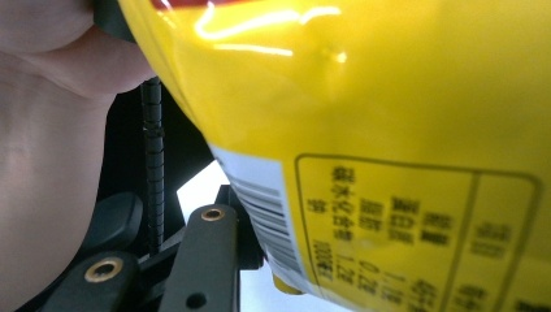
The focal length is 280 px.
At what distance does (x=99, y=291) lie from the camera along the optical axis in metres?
0.063

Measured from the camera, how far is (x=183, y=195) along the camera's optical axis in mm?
429

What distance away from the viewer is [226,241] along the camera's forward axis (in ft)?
0.252

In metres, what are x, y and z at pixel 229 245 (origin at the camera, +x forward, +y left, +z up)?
(0.075, 0.012, -0.024)

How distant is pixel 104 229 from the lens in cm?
24.7

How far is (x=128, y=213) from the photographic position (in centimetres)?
26.2

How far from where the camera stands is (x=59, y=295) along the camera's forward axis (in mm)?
61

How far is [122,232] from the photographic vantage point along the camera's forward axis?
0.248 meters

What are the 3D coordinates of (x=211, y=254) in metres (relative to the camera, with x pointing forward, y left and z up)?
(0.072, 0.016, -0.025)

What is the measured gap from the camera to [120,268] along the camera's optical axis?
0.227 feet
